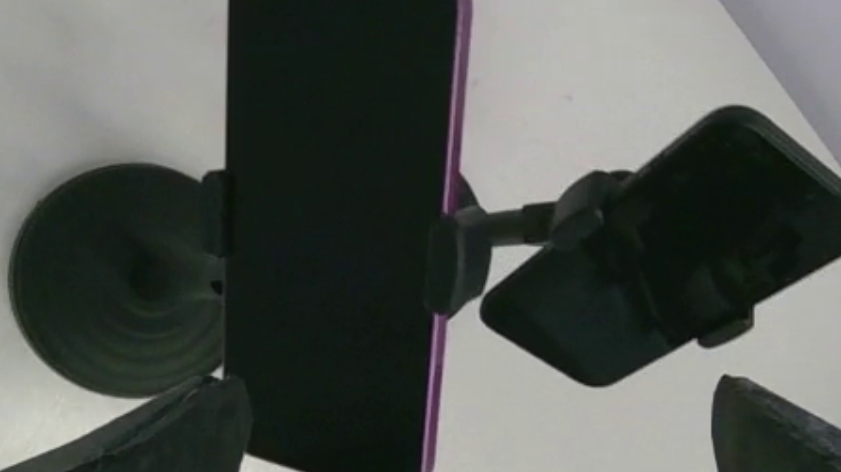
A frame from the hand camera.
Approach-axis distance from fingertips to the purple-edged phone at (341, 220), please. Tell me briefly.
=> To be level with the purple-edged phone at (341, 220), the gripper must still advance 80 millimetres.
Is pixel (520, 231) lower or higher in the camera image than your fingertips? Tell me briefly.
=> Pixel (520, 231) is higher in the camera image.
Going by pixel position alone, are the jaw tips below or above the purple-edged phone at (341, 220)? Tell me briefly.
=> The jaw tips appear below the purple-edged phone at (341, 220) in the image.
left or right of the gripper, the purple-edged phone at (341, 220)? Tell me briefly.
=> To bring the tool in line with the purple-edged phone at (341, 220), nudge it left.
